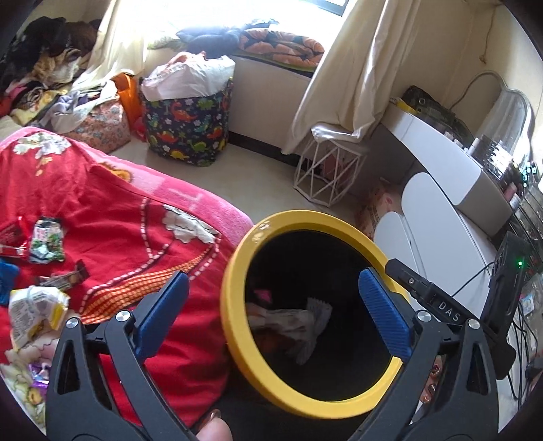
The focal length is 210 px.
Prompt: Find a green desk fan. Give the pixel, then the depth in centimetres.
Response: Green desk fan not found

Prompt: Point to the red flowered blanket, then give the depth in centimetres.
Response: (112, 217), 21 cm

